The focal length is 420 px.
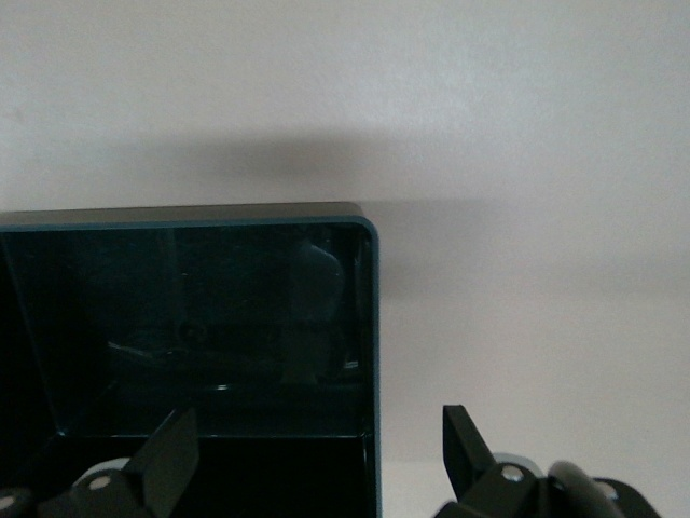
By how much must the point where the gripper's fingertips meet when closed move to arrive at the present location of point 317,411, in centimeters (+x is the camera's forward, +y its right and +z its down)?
(21.6, -1.7, 7.8)

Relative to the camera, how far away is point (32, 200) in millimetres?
336

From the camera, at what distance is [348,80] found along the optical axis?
30.0cm

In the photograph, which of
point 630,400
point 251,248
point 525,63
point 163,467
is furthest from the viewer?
point 630,400

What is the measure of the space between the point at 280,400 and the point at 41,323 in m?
0.222

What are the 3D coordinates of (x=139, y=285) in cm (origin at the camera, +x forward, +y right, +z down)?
(35.2, -17.7, 2.1)

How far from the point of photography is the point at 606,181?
1.028 ft

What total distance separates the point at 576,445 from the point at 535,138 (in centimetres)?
28.2

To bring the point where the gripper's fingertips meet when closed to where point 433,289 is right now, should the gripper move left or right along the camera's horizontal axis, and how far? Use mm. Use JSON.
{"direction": "right", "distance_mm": 82}

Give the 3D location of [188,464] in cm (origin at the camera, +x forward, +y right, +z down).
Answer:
(14.1, -5.4, 6.9)

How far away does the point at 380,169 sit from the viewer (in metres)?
0.318

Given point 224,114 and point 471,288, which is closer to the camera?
point 224,114

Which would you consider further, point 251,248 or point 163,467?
point 251,248

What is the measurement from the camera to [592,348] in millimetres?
354

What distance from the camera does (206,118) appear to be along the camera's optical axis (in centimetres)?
31.2

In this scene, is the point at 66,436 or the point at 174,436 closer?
the point at 174,436

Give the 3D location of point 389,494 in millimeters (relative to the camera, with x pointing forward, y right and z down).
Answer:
(409, 41, 231)

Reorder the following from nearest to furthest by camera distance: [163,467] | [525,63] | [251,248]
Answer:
[163,467] → [525,63] → [251,248]

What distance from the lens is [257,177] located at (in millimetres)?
324

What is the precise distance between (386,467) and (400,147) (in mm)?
298

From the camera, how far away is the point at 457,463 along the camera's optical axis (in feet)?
0.418

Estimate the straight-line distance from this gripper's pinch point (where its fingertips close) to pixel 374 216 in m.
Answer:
0.194

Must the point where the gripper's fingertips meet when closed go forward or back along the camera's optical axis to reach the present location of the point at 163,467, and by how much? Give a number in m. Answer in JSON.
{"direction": "back", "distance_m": 0.042}

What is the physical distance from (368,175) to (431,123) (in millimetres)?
60

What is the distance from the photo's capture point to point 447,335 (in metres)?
0.356

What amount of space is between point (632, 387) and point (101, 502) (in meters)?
0.412

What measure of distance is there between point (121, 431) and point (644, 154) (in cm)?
50.3
